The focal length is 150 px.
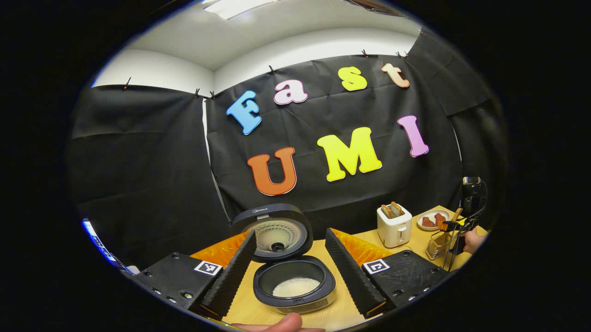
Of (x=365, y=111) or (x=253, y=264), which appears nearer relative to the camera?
(x=253, y=264)

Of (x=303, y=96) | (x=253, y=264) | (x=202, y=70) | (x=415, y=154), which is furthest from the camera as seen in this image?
(x=202, y=70)

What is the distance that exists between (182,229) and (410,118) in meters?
1.50

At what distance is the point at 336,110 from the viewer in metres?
0.79

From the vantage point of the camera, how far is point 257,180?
873mm

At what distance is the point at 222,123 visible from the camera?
0.93 m

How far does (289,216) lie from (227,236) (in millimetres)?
790

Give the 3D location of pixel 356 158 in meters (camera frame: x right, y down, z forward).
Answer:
(0.336, -0.050, 0.746)

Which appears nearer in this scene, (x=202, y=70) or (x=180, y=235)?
(x=180, y=235)

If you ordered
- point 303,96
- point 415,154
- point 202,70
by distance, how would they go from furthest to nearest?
point 202,70, point 303,96, point 415,154

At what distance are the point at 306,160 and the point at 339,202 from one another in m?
0.32

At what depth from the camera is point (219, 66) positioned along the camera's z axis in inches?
54.02

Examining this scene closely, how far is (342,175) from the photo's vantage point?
30.01 inches

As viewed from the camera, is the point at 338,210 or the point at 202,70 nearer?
the point at 338,210

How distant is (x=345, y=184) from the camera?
29.67 inches

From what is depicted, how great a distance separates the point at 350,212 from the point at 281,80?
1.06 meters

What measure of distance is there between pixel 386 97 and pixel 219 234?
1.45 m

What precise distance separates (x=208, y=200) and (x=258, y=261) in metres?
0.65

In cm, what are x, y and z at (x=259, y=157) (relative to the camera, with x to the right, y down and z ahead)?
(-21.6, -6.6, 88.3)

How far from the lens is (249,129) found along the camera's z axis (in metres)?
0.90

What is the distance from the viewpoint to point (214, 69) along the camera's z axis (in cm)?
139.7

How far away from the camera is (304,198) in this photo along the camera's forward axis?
2.598 feet

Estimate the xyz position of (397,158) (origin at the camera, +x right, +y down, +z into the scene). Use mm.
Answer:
(565, -51, 669)
